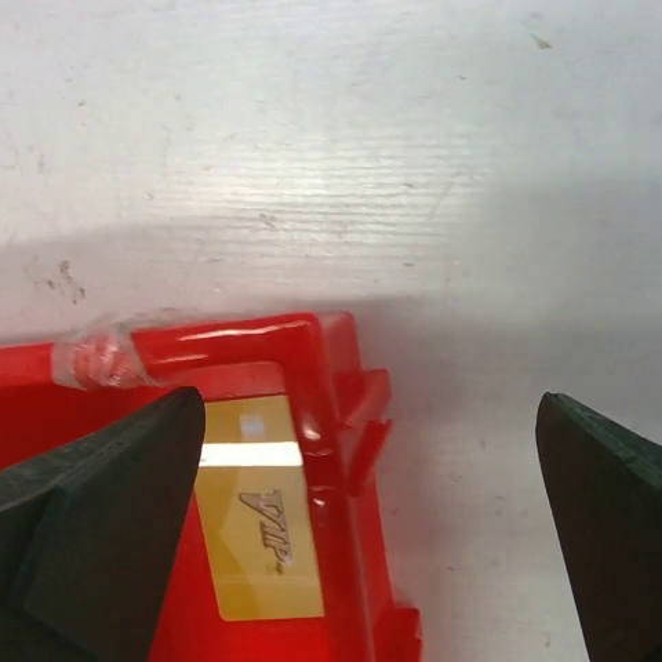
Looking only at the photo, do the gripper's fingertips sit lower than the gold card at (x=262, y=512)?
No
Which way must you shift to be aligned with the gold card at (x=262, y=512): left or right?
Left
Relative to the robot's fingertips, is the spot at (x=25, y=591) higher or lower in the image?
Lower
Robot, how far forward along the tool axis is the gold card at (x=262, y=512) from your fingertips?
Approximately 0.9 cm
